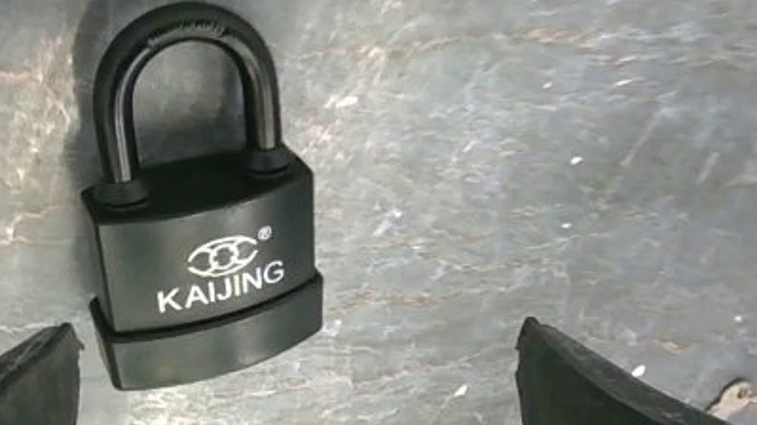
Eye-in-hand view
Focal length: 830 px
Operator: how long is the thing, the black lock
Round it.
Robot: Somewhere around 9 cm.
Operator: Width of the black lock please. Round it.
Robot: I'd say 5 cm.
